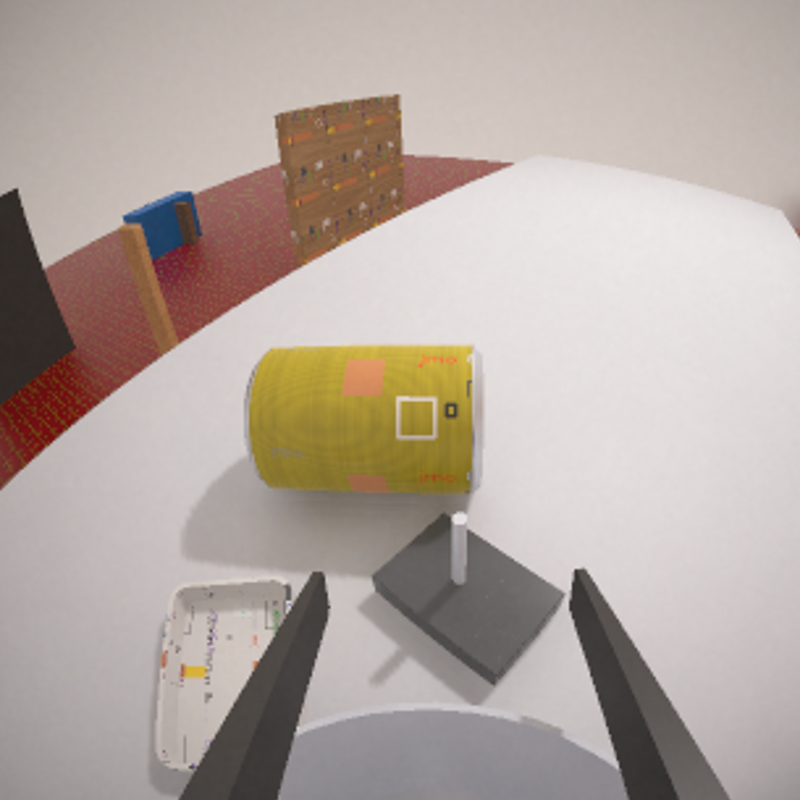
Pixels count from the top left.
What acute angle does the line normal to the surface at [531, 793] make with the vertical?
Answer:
68°
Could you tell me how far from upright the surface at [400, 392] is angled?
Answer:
60°
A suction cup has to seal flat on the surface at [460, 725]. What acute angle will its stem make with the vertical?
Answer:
76°
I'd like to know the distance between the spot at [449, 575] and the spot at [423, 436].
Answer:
6.0 centimeters
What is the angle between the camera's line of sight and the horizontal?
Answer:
39°
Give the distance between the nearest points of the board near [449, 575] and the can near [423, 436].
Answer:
0.9 centimeters
